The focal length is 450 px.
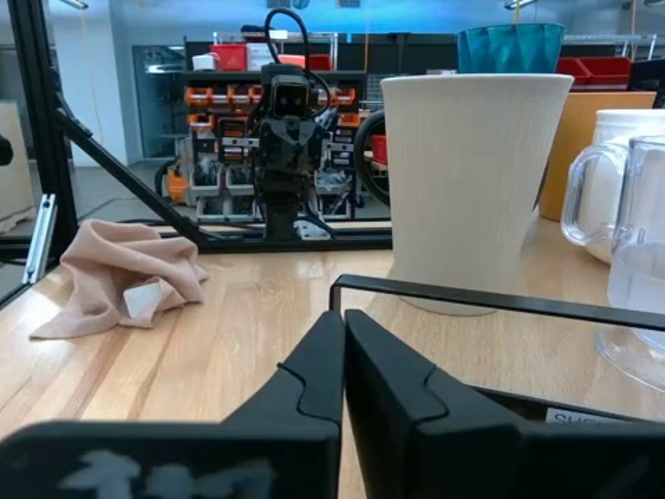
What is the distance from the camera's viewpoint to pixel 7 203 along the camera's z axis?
3464 mm

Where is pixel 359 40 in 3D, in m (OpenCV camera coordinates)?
(0.259, -2.115, 4.579)

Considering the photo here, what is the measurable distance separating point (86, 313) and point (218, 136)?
1844 mm

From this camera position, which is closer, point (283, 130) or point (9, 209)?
point (283, 130)

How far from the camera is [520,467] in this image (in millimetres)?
37

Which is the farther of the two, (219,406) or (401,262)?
(219,406)

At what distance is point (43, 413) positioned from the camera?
1.164ft

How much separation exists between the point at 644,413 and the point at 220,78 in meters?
2.301

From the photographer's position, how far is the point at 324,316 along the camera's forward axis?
101 millimetres

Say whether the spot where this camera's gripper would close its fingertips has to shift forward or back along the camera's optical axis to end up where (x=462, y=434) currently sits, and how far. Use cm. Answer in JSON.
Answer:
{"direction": "back", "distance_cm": 6.3}

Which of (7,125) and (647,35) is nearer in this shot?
(7,125)

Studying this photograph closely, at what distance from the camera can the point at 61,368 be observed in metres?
0.417

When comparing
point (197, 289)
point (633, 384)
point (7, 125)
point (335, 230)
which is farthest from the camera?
point (7, 125)

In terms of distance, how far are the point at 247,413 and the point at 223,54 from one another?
244.7 centimetres

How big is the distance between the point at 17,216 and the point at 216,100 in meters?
2.599

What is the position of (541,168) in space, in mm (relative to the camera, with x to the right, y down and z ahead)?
(90, -35, 203)

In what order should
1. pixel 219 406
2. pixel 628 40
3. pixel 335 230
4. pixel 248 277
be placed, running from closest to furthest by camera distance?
pixel 219 406
pixel 248 277
pixel 335 230
pixel 628 40

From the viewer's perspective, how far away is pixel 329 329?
0.091 meters

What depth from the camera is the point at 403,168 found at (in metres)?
0.204

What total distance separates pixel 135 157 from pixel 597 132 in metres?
5.535

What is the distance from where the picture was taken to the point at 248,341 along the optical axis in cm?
47.6

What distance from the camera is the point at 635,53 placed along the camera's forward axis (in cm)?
453.7

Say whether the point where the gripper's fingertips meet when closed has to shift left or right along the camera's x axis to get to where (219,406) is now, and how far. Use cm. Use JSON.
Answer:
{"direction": "left", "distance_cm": 9.9}

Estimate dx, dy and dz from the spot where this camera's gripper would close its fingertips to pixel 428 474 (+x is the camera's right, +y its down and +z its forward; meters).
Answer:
(0.010, 0.008, -0.055)

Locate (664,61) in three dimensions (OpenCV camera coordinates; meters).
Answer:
(2.582, -1.472, 3.709)

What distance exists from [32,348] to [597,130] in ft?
1.748

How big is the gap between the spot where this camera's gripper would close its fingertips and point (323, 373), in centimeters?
3.9
